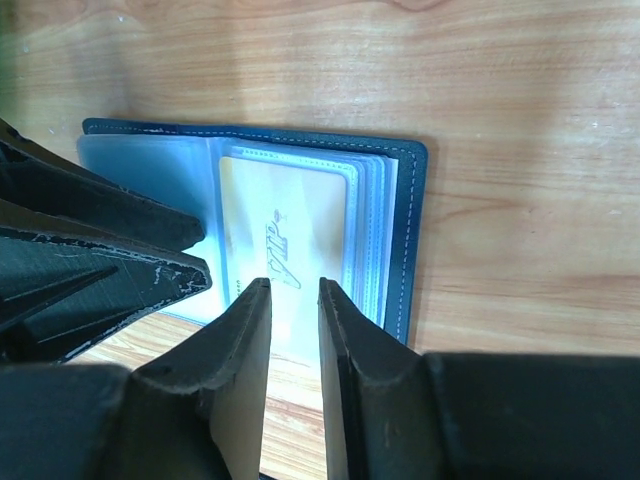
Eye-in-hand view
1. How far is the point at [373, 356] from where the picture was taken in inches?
approximately 3.2 inches
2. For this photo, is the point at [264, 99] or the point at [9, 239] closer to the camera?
the point at [9, 239]
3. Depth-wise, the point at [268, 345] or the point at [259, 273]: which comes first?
the point at [268, 345]
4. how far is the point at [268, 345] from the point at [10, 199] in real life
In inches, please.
approximately 4.5 inches
